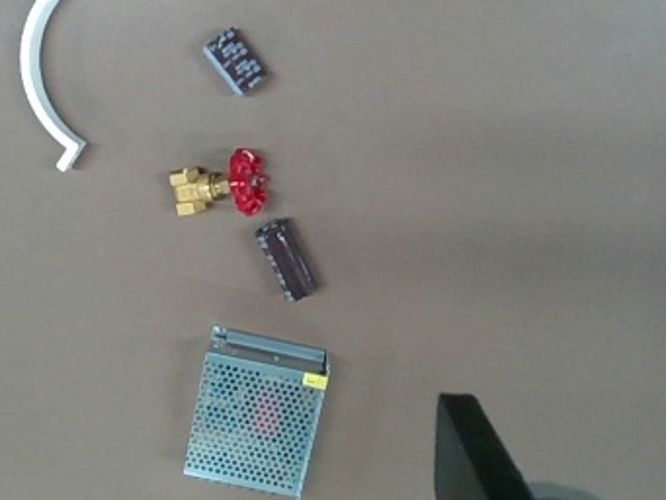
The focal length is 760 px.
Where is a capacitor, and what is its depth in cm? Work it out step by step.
Location: (288, 260)
Edge pixels: (270, 220), (307, 296)
Apparent span = √((307 - 270)² + (296 - 220)²) = 85 px
True span ≈ 6.7 cm
Depth = focal length · true span / apparent span = 760 · 6.7 / 85 = 59.9 cm
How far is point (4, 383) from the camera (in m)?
0.654
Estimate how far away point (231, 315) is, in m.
0.634
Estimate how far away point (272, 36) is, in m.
0.596
